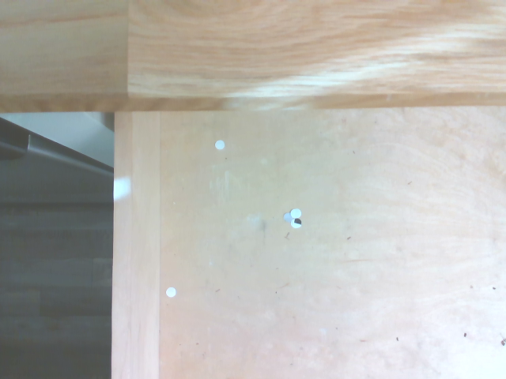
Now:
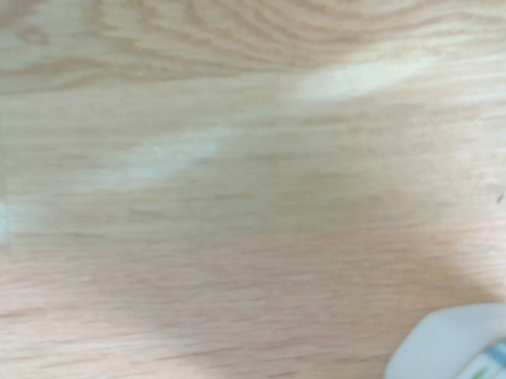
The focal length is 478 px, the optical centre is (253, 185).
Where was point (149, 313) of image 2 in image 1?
out of view
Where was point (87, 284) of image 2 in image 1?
out of view
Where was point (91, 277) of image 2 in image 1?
out of view
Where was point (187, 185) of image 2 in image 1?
out of view
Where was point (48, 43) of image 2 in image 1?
out of view
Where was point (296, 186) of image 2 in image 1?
out of view
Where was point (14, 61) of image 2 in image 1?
out of view
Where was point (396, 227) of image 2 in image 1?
out of view
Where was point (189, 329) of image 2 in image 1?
out of view
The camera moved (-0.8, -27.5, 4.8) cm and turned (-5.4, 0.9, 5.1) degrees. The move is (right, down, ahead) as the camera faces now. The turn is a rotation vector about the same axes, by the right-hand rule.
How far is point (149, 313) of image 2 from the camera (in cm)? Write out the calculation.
Same point in image 1: out of view, so can't triangulate
Estimated depth ≈ 15.7 cm
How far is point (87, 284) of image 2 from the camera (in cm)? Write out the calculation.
Same point in image 1: out of view, so can't triangulate
Estimated depth ≈ 15.6 cm
